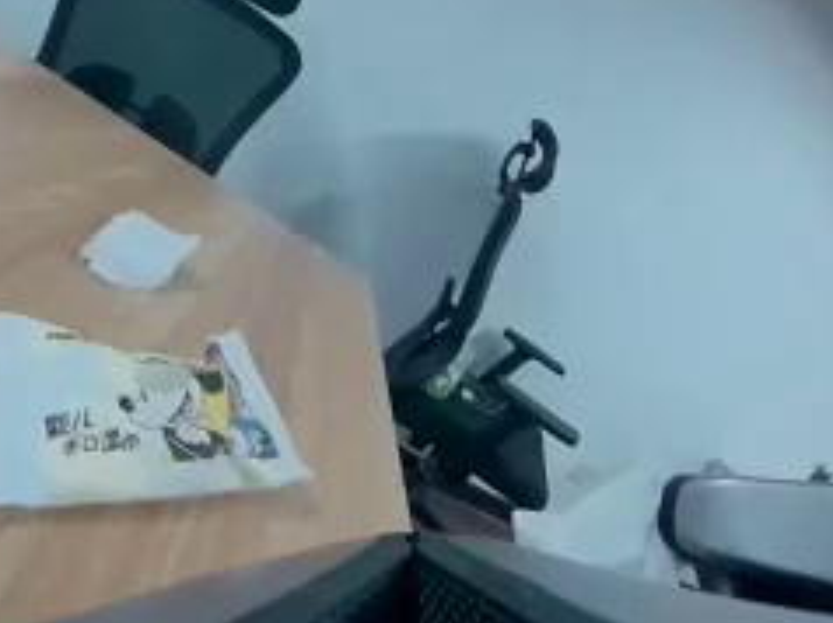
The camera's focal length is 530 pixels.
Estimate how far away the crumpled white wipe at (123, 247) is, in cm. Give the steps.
True span ≈ 7.5 cm
Endpoints: (92, 234), (176, 270)
Span in the image = √((176 − 92)² + (270 − 234)²) = 91 px
Depth = focal length × true span ÷ span in the image = 530 × 7.5 ÷ 91 = 43.7 cm
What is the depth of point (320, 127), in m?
1.510
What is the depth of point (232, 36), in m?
1.054
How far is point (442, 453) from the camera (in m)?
1.308
